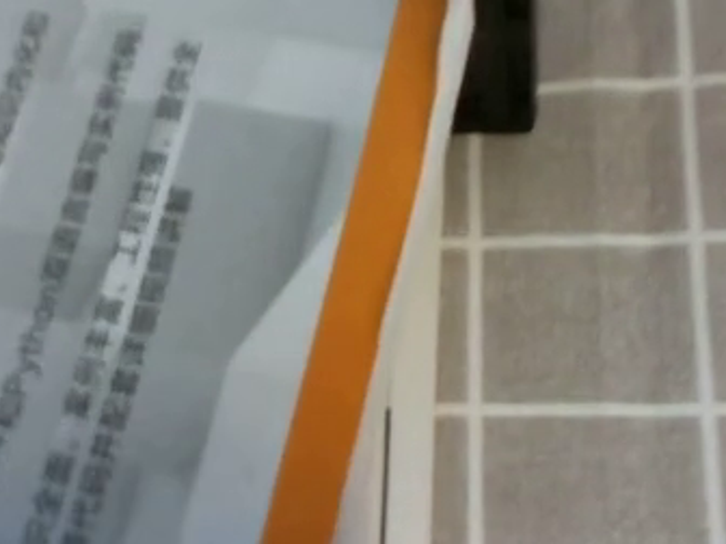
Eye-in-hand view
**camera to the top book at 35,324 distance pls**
Roughly 18.0cm.

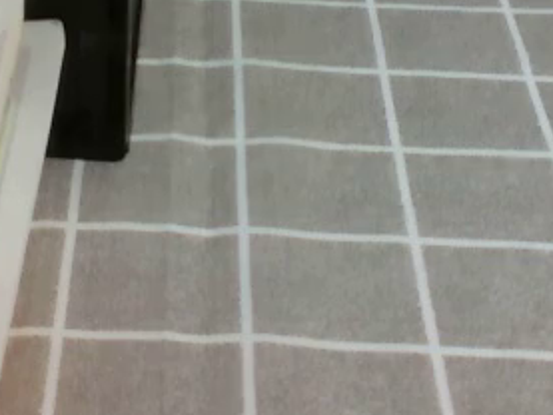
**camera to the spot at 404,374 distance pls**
Roughly 32.0cm.

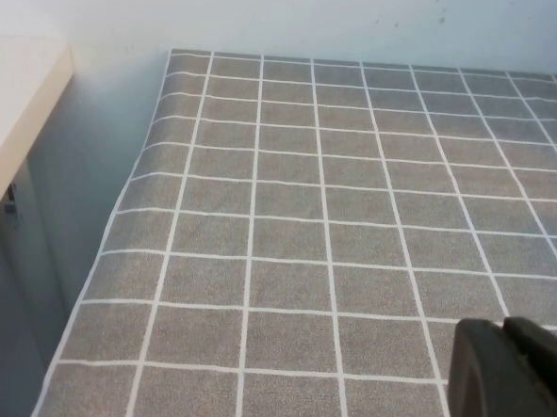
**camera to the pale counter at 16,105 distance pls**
Roughly 37.6cm.

